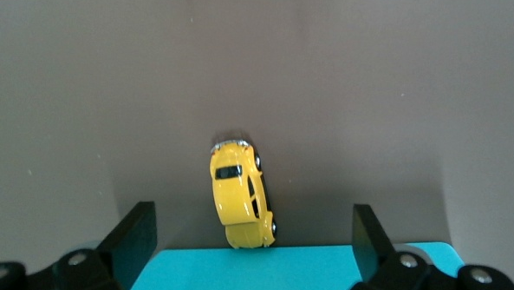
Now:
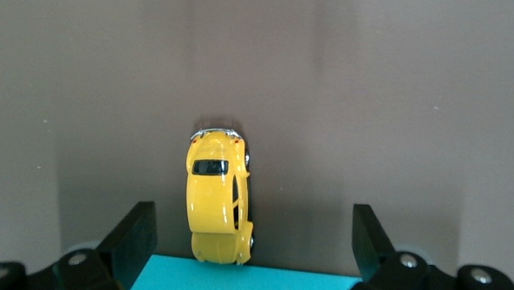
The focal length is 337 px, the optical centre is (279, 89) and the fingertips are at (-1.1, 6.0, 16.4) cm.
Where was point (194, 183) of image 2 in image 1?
[219, 187]
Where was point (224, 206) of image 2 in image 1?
[245, 201]
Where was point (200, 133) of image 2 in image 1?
[217, 146]
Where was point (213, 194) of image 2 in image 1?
[235, 193]
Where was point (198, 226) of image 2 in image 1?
[227, 220]
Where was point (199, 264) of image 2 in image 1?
[235, 251]
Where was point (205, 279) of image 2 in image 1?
[241, 261]
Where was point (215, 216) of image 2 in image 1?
[239, 210]
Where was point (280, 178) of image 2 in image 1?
[287, 172]
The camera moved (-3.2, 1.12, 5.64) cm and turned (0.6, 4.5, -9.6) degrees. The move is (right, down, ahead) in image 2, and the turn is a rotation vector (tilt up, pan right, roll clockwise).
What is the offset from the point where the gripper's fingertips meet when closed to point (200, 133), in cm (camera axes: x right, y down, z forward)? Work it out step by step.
Same point in image 1: (217, 146)
Lens distortion: small
Corrected for the turn = (217, 146) rotated by (-0.6, -4.5, 9.6) degrees = (180, 137)
Shift in x = 180 - 200 = -20 px
Pixels from centre = 180 - 279 = -99 px
Depth = (focal length × move right - pixels from centre × move ahead) / shift = (337 × (-3.2) - (-99) × 5.64) / (-20) = (-1078.4 - (-558.36)) / (-20) = -520.04 / (-20) = 26.0 cm
Right of the camera = (x - centre x) × depth / focal length = (200 - 279) × 26.0 / 337 = -6.1 cm
Down from the camera = (y - centre y) × depth / focal length = (133 - 89) × 26.0 / 337 = 3.4 cm
Offset = (right, down, depth) - fingertips = (-6.1, 3.4, 26.0) - (-1.1, 6.0, 16.4) = (-5.0, -2.6, 9.6) cm
Between the fingers? no
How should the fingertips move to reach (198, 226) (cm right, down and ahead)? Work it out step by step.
Same point in image 1: (227, 220)
Lens distortion: small
Corrected for the turn = (227, 220) rotated by (-0.6, -4.5, 9.6) degrees = (177, 213)
Shift in x = 177 - 198 = -21 px
Pixels from centre = 177 - 279 = -102 px
Depth = (focal length × move right - pixels from centre × move ahead) / shift = (337 × (-3.2) - (-102) × 5.64) / (-21) = (-1078.4 - (-575.28)) / (-21) = -503.12 / (-21) = 24.0 cm
Right of the camera = (x - centre x) × depth / focal length = (198 - 279) × 24.0 / 337 = -5.8 cm
Down from the camera = (y - centre y) × depth / focal length = (226 - 89) × 24.0 / 337 = 9.8 cm
Offset = (right, down, depth) - fingertips = (-5.8, 9.8, 24.0) - (-1.1, 6.0, 16.4) = (-4.7, 3.8, 7.6) cm
Between the fingers? no
